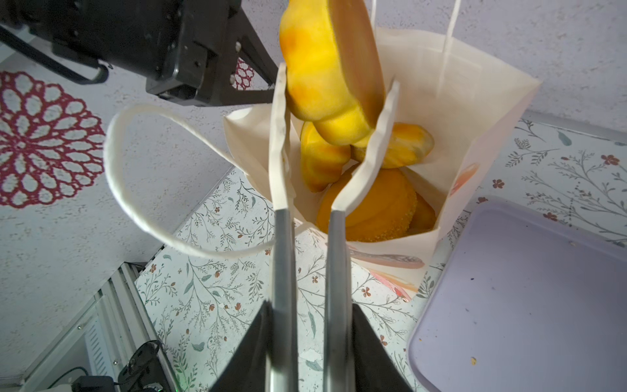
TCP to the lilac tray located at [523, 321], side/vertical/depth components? 268 mm to the right, 173 mm down and 112 mm forward
